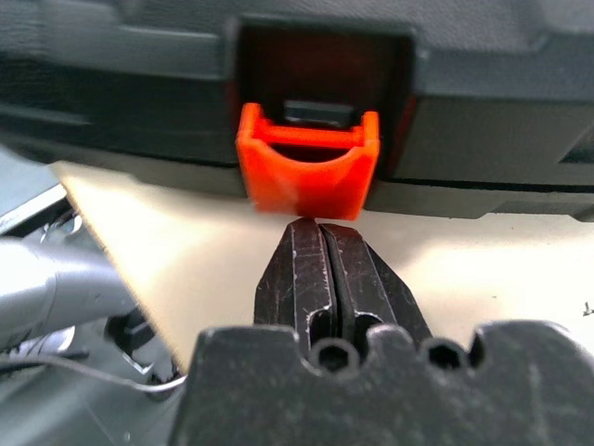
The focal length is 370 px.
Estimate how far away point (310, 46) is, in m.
0.071
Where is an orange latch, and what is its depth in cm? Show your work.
Position in the image: (308, 172)
Endpoints: (237, 157), (375, 167)
Apparent size = √((375 - 237)² + (167 - 157)²) = 138 px
Physical size ≈ 2.8 cm
Distance from the camera = focal length · physical size / apparent size = 370 · 2.8 / 138 = 7.5 cm
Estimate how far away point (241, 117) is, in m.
0.078
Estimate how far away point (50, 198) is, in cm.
79.8
